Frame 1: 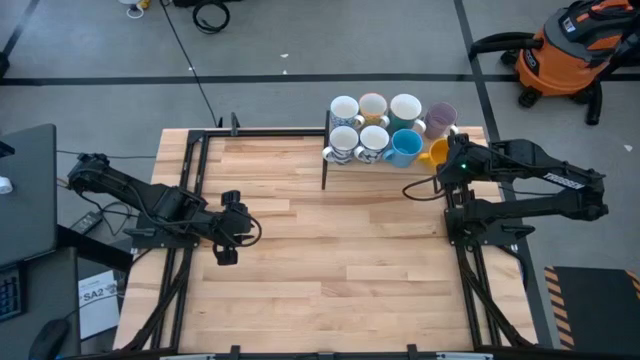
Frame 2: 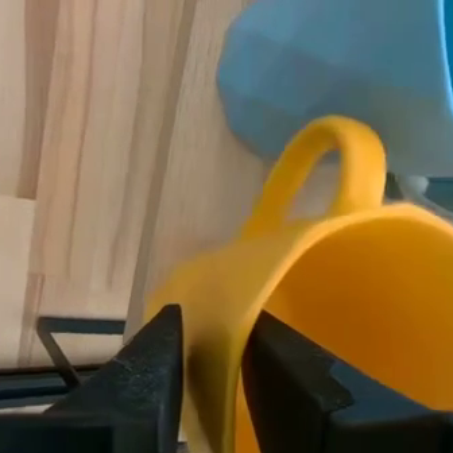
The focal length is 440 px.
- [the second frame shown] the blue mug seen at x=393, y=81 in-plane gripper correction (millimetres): right: 56; up: 56
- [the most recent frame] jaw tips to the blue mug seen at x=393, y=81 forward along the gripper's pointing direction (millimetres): 43
